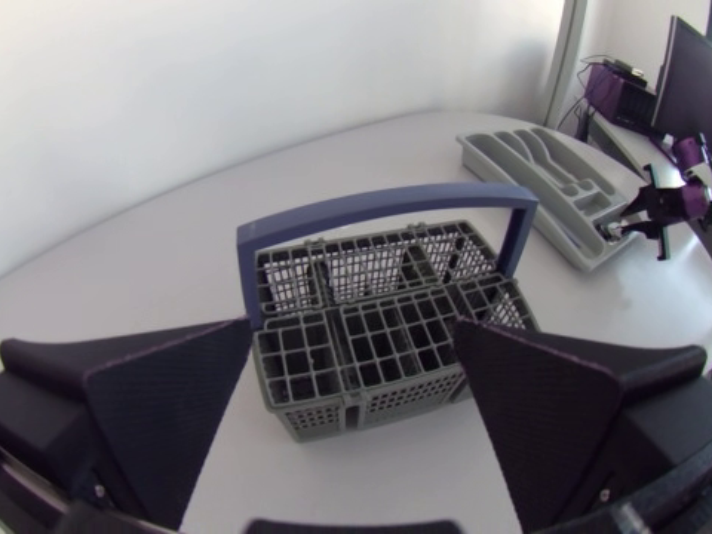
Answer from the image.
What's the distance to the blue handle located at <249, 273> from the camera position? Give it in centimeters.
The depth is 19.7 centimeters.

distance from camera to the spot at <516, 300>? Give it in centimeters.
The depth is 26.3 centimeters.

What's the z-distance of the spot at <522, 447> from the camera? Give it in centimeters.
I'd say 6.6 centimeters.

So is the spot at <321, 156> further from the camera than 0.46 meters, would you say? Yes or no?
yes

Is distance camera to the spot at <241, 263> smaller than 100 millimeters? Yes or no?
no

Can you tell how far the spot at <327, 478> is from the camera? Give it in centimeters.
The camera is 27.0 centimeters from the spot at <327, 478>.

